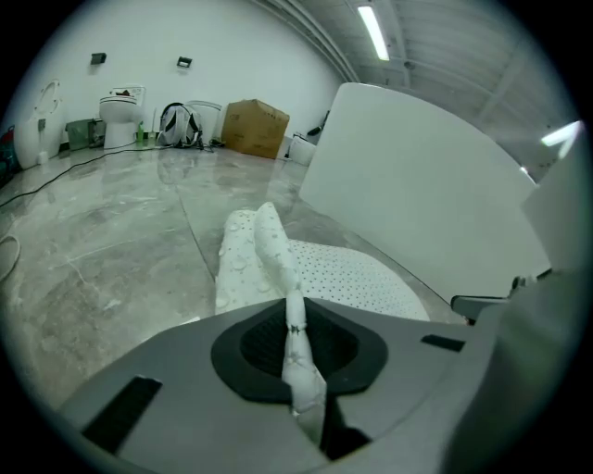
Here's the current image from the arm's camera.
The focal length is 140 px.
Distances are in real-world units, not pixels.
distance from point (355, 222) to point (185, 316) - 0.562 m
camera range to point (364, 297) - 0.226 m
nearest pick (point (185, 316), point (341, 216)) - point (185, 316)
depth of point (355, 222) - 0.528 m
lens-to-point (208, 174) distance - 0.548 m
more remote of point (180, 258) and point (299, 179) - point (299, 179)
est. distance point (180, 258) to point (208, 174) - 0.516 m
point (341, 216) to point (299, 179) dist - 0.697 m
